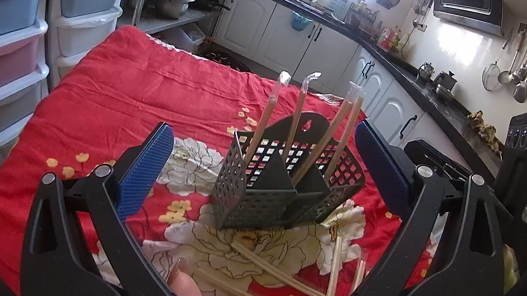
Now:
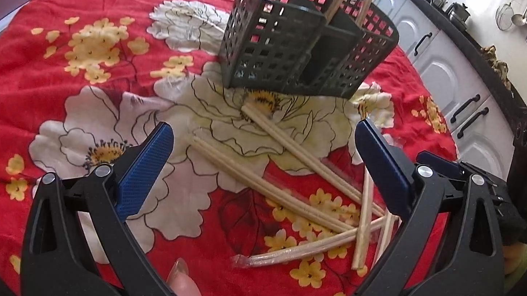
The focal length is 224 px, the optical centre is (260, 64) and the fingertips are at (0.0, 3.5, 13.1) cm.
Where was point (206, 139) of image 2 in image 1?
[205, 268]
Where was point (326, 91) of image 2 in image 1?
[301, 221]
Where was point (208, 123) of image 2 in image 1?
[206, 256]
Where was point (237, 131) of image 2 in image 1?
[228, 261]
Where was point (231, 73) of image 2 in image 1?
[223, 222]
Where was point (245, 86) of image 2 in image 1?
[234, 227]
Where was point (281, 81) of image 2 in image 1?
[263, 222]
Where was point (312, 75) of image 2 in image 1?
[288, 214]
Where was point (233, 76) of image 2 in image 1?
[224, 223]
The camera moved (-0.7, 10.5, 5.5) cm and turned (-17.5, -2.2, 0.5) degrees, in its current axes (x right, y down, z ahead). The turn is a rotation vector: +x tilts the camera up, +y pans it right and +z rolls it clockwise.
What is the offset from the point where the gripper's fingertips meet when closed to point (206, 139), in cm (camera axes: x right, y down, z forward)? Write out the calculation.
Match in image 1: (205, 268)
Lens distortion: too large to triangulate
Depth ≈ 16.9 cm
Right of the camera ≈ -4.3 cm
Down from the camera ≈ 6.0 cm
Offset = (right, down, depth) - fingertips = (-4.3, 6.0, 16.9) - (0.0, 3.5, 13.1) = (-4.3, 2.5, 3.8) cm
Between the fingers? no
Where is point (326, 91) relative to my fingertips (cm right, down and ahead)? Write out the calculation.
Match in image 1: (301, 221)
Lens distortion: too large to triangulate
Depth ≈ 25.2 cm
Right of the camera ≈ 7.6 cm
Down from the camera ≈ 3.1 cm
Offset = (right, down, depth) - fingertips = (7.6, 3.1, 25.2) - (0.0, 3.5, 13.1) = (7.6, -0.4, 12.1) cm
Between the fingers? no
